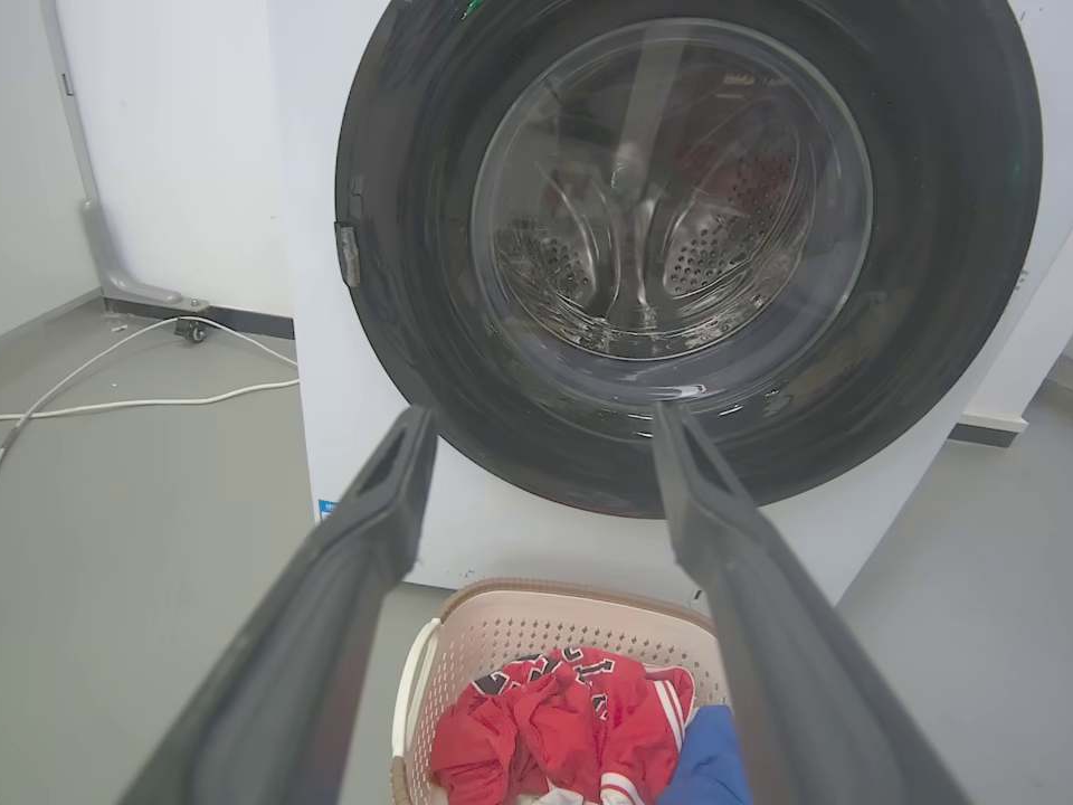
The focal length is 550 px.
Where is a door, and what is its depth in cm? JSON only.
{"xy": [959, 225], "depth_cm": 36.8}
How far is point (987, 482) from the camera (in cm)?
107.8
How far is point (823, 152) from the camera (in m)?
0.39
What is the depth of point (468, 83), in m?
0.37
